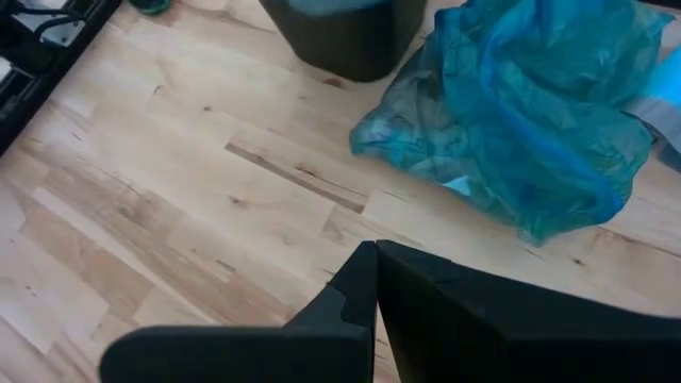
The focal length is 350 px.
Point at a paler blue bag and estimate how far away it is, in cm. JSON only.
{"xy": [497, 120], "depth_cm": 25.4}
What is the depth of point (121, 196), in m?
0.45
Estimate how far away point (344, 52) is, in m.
0.35
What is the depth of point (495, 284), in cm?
6.3
